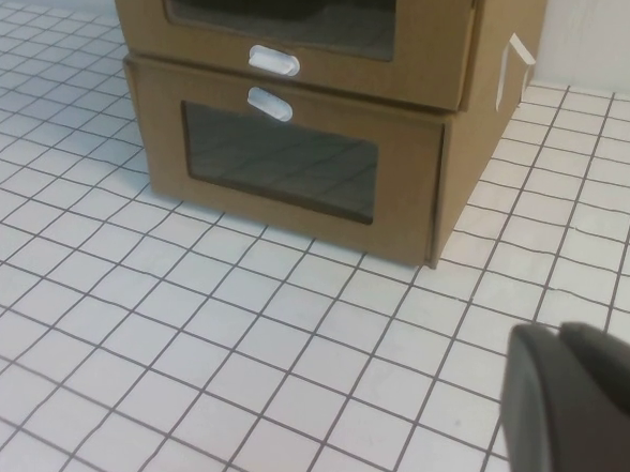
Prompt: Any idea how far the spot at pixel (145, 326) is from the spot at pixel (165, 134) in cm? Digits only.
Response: 17

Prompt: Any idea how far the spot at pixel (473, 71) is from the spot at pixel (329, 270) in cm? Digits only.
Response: 19

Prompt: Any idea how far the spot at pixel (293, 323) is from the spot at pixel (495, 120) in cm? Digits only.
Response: 27

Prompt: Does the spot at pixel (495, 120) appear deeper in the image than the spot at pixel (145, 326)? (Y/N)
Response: Y

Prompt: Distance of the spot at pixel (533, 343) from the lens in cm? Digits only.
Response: 11

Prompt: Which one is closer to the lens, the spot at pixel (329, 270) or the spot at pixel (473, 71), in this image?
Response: spot at pixel (473, 71)

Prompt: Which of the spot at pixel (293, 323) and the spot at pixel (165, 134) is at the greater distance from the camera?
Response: spot at pixel (165, 134)

